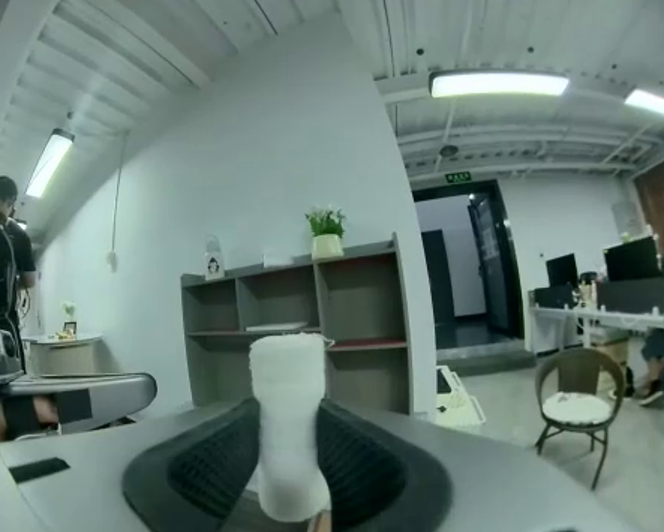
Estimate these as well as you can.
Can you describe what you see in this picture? A gripper with dark jaws has a fuzzy white object between them, in a room with a grey shelf unit topped by a potted plant, a wicker chair, an open doorway and desks with monitors.
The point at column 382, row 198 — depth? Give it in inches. 32.0 inches
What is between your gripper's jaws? A fuzzy white object
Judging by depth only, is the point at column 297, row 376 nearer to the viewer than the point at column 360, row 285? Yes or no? yes
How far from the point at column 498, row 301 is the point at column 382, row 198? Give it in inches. 139.1 inches
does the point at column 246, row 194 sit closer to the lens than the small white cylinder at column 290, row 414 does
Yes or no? no
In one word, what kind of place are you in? Office
